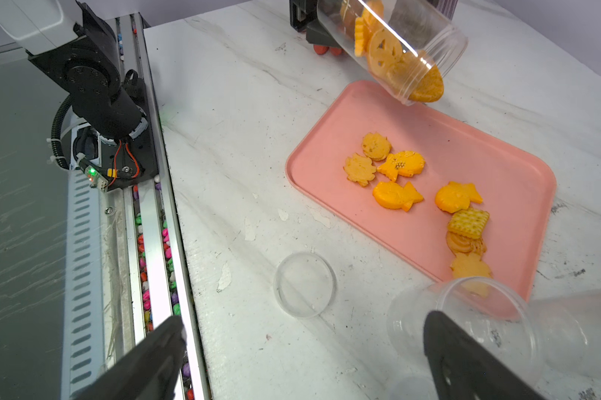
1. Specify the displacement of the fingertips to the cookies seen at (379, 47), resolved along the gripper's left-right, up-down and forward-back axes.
62 millimeters right; 90 millimeters up; 173 millimeters forward
